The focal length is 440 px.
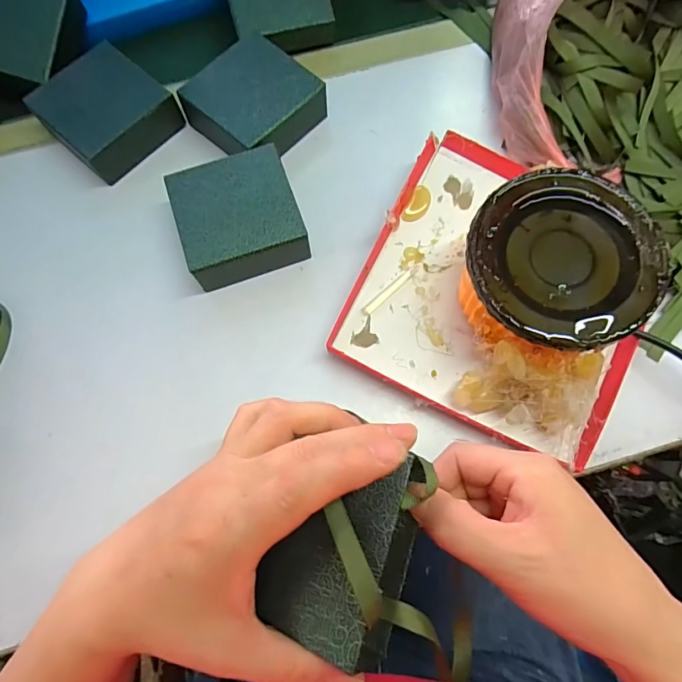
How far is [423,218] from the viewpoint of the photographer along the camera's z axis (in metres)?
0.35

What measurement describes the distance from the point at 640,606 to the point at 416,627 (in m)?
0.10

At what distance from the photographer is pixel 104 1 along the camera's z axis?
1.422 ft

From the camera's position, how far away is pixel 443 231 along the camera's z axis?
1.141 ft

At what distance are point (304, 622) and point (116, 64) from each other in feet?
1.49

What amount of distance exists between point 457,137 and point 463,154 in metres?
0.01

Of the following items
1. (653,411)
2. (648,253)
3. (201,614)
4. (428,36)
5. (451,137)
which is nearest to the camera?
(201,614)

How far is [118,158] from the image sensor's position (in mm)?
372

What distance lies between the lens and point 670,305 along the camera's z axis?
0.33 meters

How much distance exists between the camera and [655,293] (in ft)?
0.84

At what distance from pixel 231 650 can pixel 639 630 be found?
16.5 centimetres

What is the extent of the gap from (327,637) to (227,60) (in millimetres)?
426

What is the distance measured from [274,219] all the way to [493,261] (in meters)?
0.16

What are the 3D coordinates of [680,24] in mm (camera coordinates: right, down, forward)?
(296, -276, 380)

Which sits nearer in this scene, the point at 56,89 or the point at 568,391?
the point at 568,391

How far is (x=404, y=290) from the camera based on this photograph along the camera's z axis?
338 millimetres

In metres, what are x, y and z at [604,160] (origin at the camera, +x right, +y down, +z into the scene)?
(0.222, -0.152, 0.367)

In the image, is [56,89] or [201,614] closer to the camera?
[201,614]

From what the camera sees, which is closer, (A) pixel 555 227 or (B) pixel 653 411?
(A) pixel 555 227

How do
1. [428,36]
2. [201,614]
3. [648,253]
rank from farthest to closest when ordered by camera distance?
[428,36] → [648,253] → [201,614]

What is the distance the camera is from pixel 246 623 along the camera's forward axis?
0.18 metres

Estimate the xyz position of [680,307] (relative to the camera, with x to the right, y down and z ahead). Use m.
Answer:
(0.258, -0.026, 0.331)

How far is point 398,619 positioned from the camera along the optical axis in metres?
0.21
